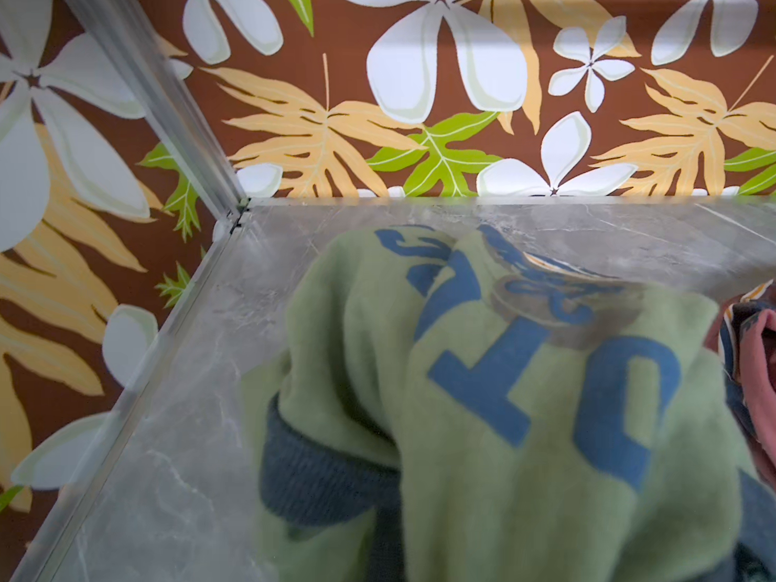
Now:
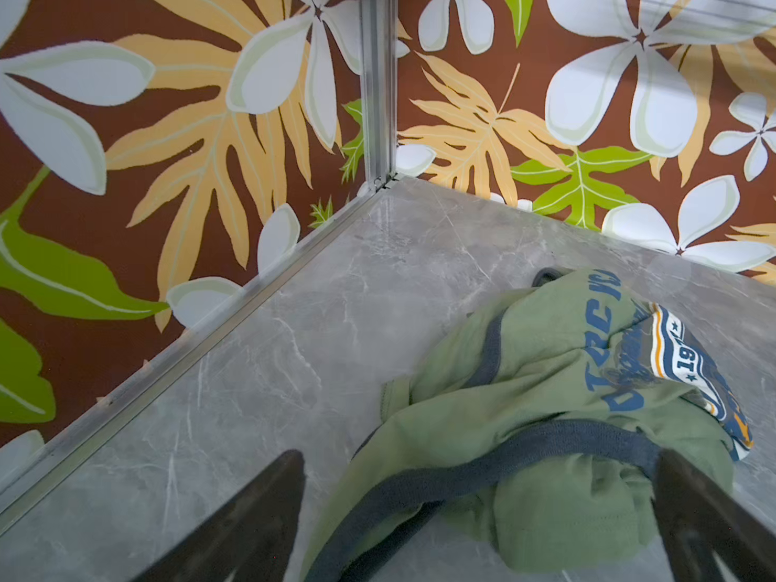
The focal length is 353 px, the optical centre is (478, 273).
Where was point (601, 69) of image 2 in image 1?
[414, 39]
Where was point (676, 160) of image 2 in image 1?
[522, 111]
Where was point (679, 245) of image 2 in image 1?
[551, 186]
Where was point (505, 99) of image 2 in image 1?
[328, 94]
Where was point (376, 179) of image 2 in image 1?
[228, 213]
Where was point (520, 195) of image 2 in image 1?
[387, 183]
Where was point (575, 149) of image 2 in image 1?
[422, 126]
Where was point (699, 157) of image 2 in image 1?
[542, 102]
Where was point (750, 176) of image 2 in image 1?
[593, 107]
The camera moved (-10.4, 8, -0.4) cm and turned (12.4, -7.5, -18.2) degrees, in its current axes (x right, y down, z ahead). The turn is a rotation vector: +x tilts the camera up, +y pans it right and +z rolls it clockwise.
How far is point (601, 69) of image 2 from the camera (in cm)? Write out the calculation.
Same point in image 1: (414, 39)
Lens distortion: small, but non-square pixels can throw off triangulation
Depth ≈ 43.0 cm
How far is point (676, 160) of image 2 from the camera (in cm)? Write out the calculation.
Same point in image 1: (522, 111)
Lens distortion: small, but non-square pixels can throw off triangulation
Depth ≈ 46.1 cm
